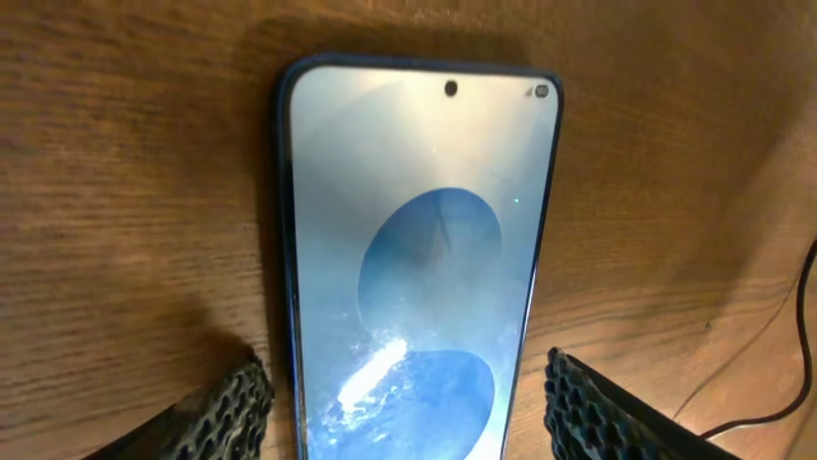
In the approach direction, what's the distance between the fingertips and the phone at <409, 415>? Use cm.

1.2 centimetres

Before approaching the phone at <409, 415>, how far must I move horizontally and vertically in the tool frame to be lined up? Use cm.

Right by 0.1 centimetres / down by 2.7 centimetres

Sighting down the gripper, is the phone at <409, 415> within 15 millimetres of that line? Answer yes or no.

No

